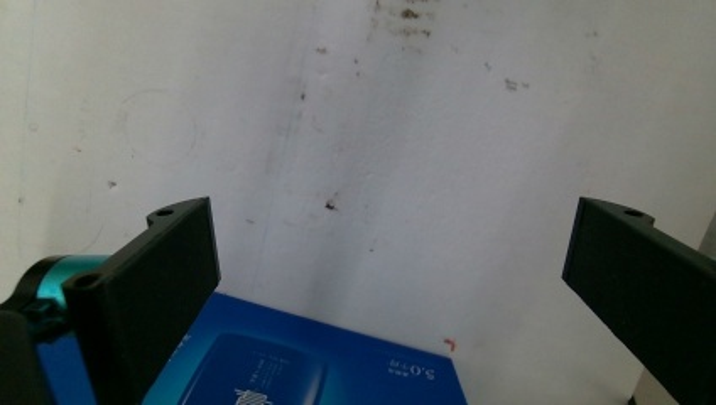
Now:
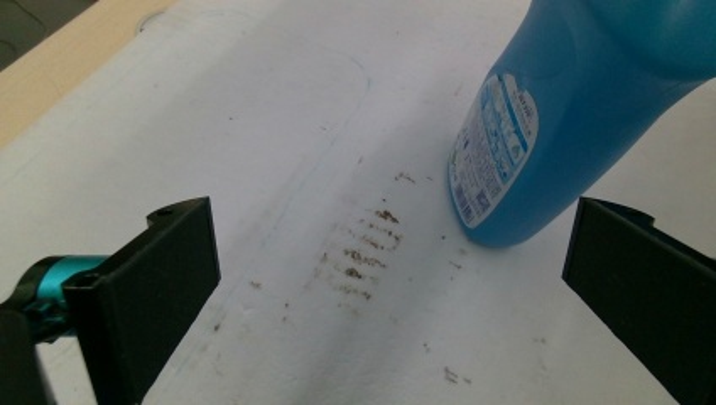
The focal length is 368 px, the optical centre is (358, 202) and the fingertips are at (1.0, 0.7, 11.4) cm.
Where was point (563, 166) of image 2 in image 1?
out of view
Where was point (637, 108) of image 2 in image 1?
out of view
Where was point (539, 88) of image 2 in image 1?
out of view
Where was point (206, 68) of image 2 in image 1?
out of view
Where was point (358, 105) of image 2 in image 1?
out of view
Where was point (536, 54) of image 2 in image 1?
out of view
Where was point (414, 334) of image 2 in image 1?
[475, 58]
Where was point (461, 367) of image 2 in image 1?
[520, 75]
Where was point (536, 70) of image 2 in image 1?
out of view
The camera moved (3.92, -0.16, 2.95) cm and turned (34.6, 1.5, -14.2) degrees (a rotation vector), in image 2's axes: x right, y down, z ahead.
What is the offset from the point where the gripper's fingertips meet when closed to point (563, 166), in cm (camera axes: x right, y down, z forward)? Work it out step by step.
In image 1: out of view, so can't triangulate
Depth by eye ≈ 15.4 cm
Right of the camera = (x − centre x) × depth ÷ focal length = (563 − 358) × 15.4 ÷ 368 = 8.6 cm
Down from the camera = (y − centre y) × depth ÷ focal length = (166 − 202) × 15.4 ÷ 368 = -1.5 cm
From the fingertips = (right, down, depth) − fingertips = (8.6, -1.5, 15.4) − (1.0, 0.7, 11.4) = (7.6, -2.2, 4.0) cm
Between the fingers? no
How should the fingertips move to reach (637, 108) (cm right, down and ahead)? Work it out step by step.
In image 1: out of view, so can't triangulate
Depth by eye ≈ 12.2 cm
Right of the camera ≈ 9.4 cm
Down from the camera ≈ -3.2 cm
From the fingertips = (right, down, depth) − fingertips = (9.4, -3.2, 12.2) − (1.0, 0.7, 11.4) = (8.4, -3.9, 0.8) cm
Between the fingers? no
